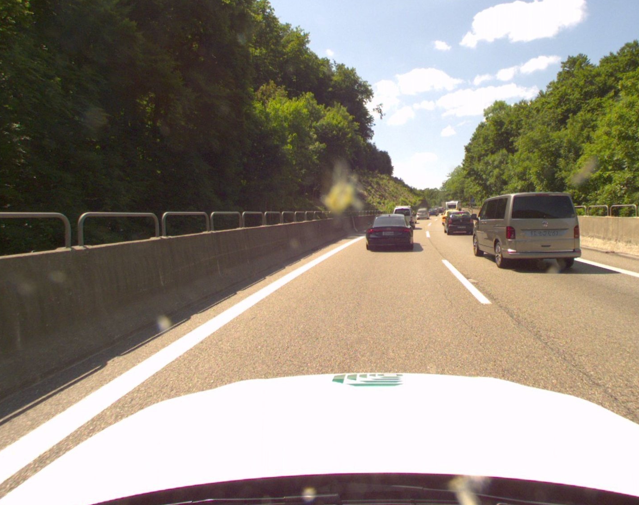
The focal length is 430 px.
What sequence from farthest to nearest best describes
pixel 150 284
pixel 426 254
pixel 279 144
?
pixel 279 144 > pixel 426 254 > pixel 150 284

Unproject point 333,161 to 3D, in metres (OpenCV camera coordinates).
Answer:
(2.82, -16.18, 76.57)

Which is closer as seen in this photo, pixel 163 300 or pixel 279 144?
pixel 163 300

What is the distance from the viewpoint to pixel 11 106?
18.8 metres

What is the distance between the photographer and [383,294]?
7.80m

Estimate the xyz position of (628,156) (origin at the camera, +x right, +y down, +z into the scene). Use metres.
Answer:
(17.64, -5.35, 22.68)

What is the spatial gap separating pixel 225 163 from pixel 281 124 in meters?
12.0

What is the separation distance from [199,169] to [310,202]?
4585 centimetres

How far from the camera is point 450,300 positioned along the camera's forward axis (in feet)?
23.6

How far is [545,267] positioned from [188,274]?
828 cm

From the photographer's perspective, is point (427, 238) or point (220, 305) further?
point (427, 238)

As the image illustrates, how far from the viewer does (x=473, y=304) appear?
22.1ft

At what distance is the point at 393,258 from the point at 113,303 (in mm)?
9258

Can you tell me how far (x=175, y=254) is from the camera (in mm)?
7336

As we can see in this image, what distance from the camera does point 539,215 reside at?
9314 mm

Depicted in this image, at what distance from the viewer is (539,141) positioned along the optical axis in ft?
124

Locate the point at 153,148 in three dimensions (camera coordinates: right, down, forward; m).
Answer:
(-11.17, -7.08, 30.30)

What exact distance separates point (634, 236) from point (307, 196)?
68013 millimetres

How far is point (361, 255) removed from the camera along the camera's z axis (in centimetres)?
1511

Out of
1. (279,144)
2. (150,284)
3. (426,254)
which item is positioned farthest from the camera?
(279,144)

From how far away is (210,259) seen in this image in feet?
28.5

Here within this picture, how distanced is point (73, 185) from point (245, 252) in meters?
18.0
